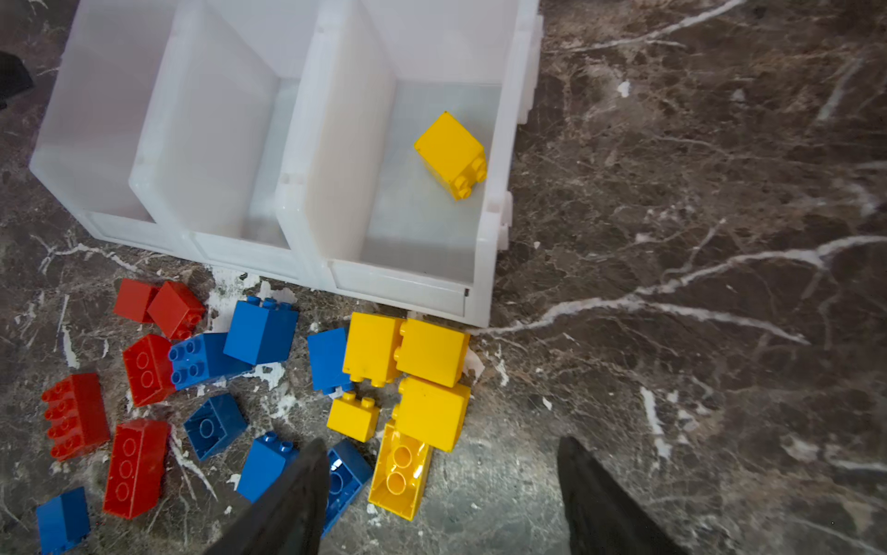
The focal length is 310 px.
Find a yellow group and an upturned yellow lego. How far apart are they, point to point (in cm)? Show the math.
Yellow group: at (433, 380), depth ≈ 19.4 cm
Upturned yellow lego: at (398, 472), depth ≈ 20.2 cm
Gap across the image ≈ 6.3 cm
Depth gap = 20.2 - 19.4 = 0.8 cm
Distance = √(gap across the image² + depth gap²) = √(6.3² + 0.8²) = 6.4 cm
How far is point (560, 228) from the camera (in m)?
0.218
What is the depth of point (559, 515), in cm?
19.7
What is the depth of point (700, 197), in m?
0.200
